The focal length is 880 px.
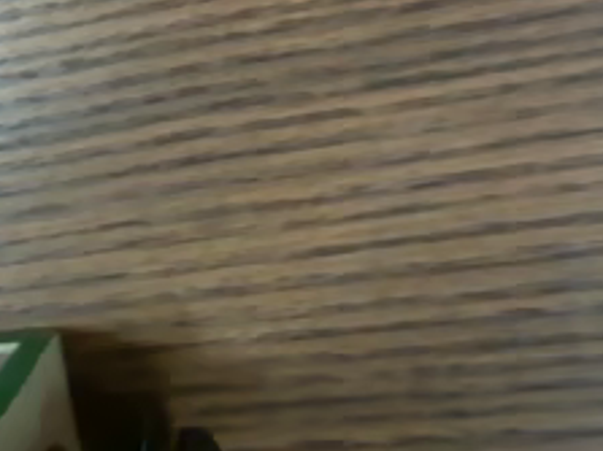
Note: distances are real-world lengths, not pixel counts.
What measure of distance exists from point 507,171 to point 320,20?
0.96 inches

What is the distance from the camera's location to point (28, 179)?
9.5 cm

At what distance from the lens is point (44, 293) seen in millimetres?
99

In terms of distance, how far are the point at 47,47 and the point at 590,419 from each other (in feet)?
0.232

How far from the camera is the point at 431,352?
100 millimetres

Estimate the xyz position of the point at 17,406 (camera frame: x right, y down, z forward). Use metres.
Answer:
(-0.028, 0.018, 0.085)

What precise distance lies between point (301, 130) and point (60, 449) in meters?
0.042

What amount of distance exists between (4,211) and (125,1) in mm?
28

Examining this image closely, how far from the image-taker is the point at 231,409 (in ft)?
0.336

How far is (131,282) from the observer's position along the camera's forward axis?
98mm

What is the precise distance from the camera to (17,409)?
85 millimetres

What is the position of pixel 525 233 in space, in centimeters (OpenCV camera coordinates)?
(2.3, 0.1, 9.6)

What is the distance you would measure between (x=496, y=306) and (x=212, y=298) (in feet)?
0.099

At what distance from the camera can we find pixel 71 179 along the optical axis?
9.5cm

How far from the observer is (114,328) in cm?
10.0

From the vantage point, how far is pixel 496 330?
0.099 m

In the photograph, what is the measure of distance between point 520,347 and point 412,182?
2.1cm

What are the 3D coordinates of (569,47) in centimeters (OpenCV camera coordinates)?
(2.6, -1.8, 9.0)
